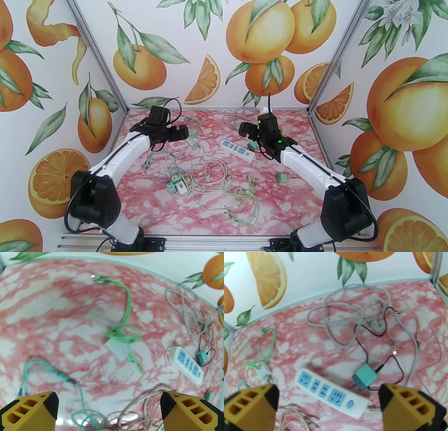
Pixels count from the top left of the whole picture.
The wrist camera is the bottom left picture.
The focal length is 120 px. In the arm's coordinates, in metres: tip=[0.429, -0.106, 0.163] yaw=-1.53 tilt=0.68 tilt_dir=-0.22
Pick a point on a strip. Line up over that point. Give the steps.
Strip: pixel (185, 363)
Where the gripper would land: (87, 376)
Gap right in the picture ≈ 0.265 m
Gap up in the picture ≈ 0.013 m
Picture right, in the arm's axes = (cos(yaw), sin(yaw)) = (cos(-1.53), sin(-1.53)) = (0.041, -0.999)
Picture up, in the arm's axes = (-sin(yaw), cos(yaw)) = (0.999, 0.041)
Move = gap right * picture right + gap up * picture up = 0.265 * (0.041, -0.999) + 0.013 * (0.999, 0.041) = (0.024, -0.264) m
Target = tip + move = (0.429, -0.106) + (0.024, -0.264) = (0.453, -0.370) m
Distance to move = sqrt(0.024^2 + (-0.264)^2) = 0.265 m
Lined up before the move (within 0.02 m)? 0.265 >= 0.02, so no
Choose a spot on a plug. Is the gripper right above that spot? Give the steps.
Plug: pixel (201, 357)
Where the gripper would land: (87, 376)
Gap right in the picture ≈ 0.371 m
Gap up in the picture ≈ 0.026 m
Picture right, in the arm's axes = (cos(yaw), sin(yaw)) = (cos(-1.53), sin(-1.53)) = (0.041, -0.999)
Picture up, in the arm's axes = (-sin(yaw), cos(yaw)) = (0.999, 0.041)
Move = gap right * picture right + gap up * picture up = 0.371 * (0.041, -0.999) + 0.026 * (0.999, 0.041) = (0.041, -0.370) m
Target = tip + move = (0.429, -0.106) + (0.041, -0.370) = (0.470, -0.476) m
Distance to move = sqrt(0.041^2 + (-0.370)^2) = 0.372 m
Lined up (within 0.02 m)? 0.372 >= 0.02, so no
